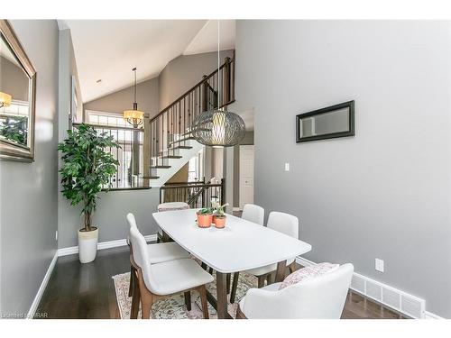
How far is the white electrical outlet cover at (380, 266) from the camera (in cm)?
228.3
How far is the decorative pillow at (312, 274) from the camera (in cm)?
120.0
